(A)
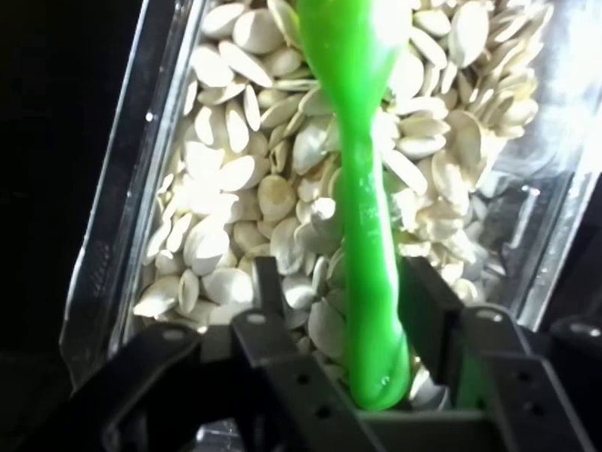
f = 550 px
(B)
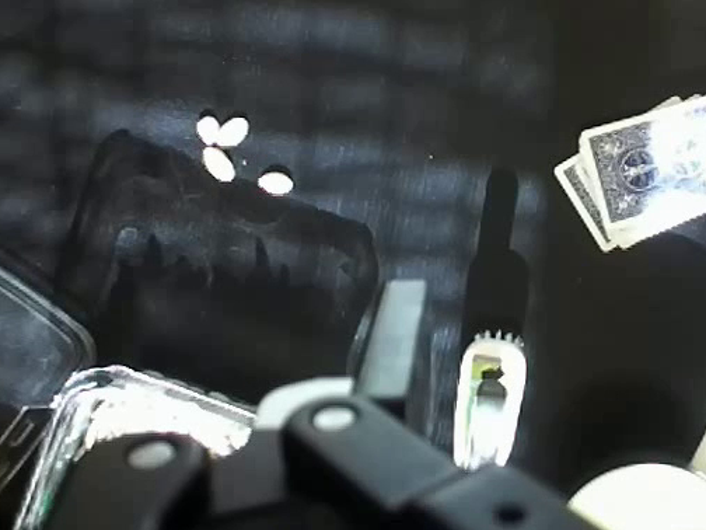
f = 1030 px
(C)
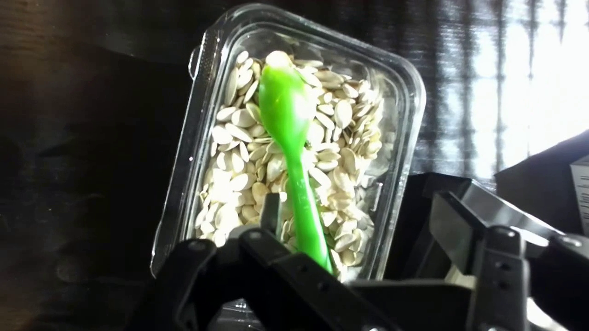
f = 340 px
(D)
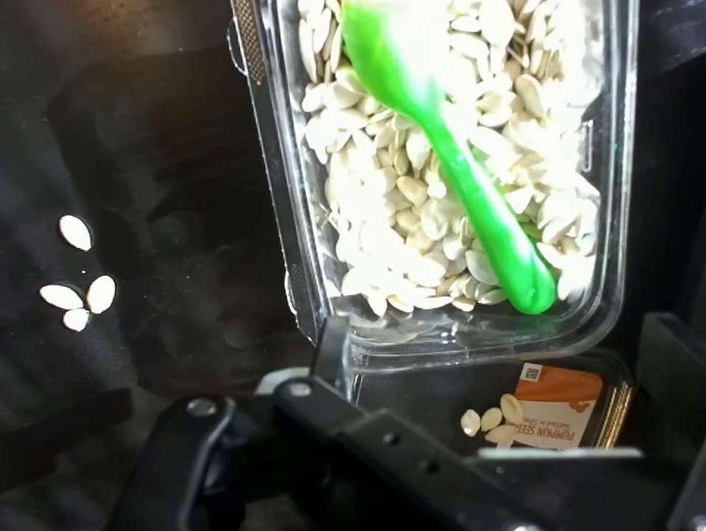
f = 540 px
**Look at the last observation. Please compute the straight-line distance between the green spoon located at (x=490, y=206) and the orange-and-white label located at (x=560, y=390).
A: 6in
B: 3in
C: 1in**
A

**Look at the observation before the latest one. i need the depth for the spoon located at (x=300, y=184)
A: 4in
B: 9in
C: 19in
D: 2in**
B

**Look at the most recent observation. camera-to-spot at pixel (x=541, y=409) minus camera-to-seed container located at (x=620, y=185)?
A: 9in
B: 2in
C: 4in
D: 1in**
C

